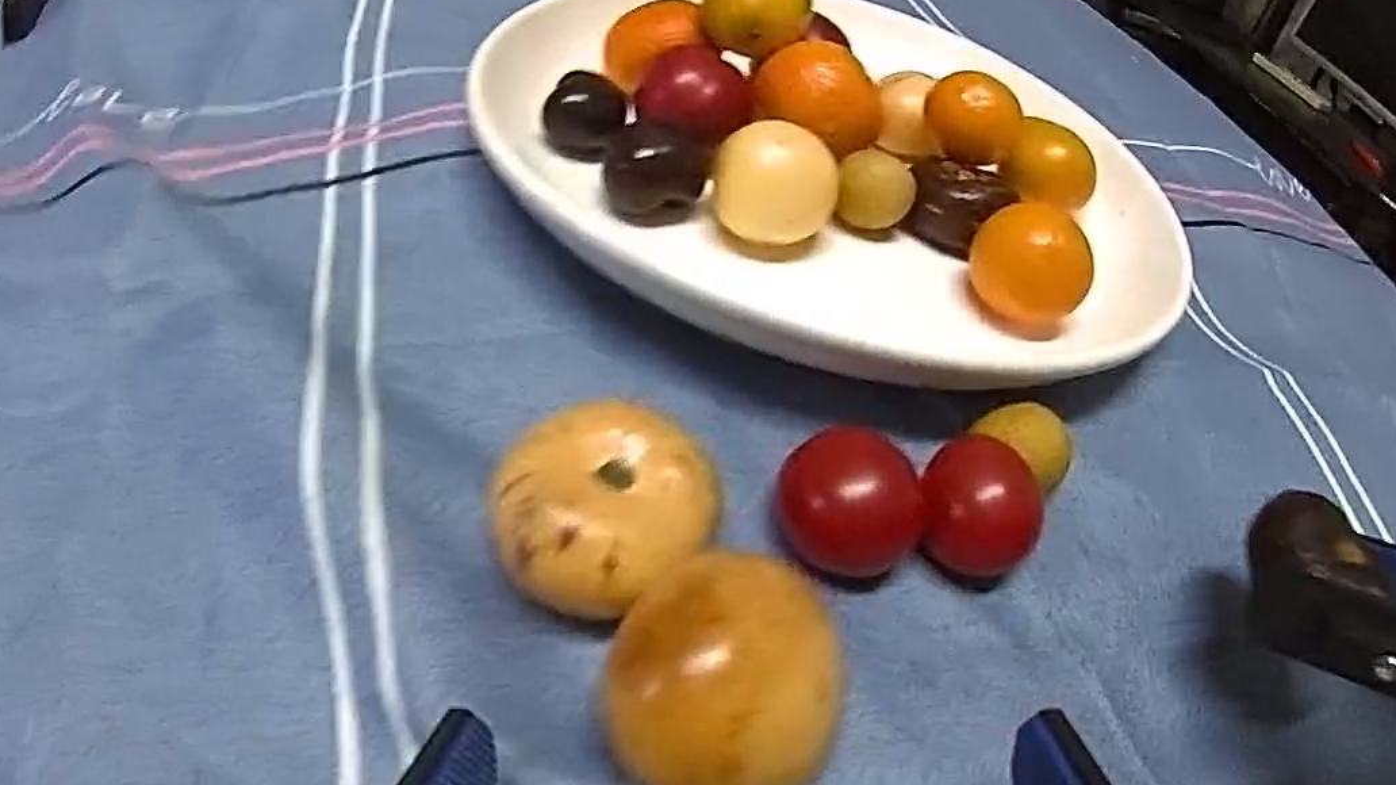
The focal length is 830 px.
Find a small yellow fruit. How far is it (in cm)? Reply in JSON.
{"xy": [1032, 429], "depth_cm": 19.6}
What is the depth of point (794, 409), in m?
0.211
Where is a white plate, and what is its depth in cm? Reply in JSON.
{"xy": [874, 288], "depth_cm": 24.2}
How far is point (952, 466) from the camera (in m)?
0.180
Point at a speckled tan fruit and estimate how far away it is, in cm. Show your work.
Pixel: (724, 674)
Opposite edges: (603, 675), (841, 697)
Size in the image = sqrt((841 - 603)^2 + (697 - 675)^2) = 239 px
True size: about 3.9 cm
Distance from the camera = focal length * true size / size in the image = 830 * 3.9 / 239 = 13.5 cm
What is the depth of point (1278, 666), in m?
0.191
